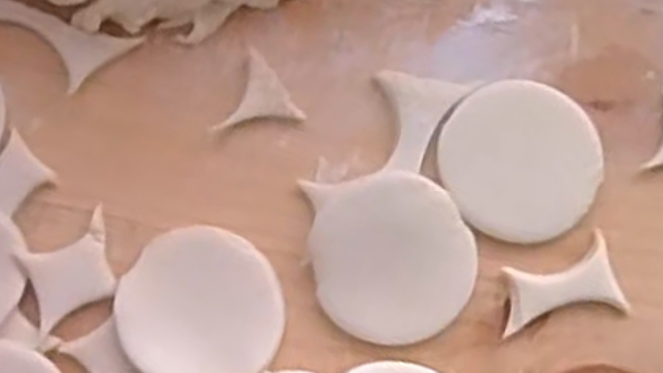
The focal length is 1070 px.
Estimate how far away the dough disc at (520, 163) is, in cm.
47.2
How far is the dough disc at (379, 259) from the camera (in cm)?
45.8
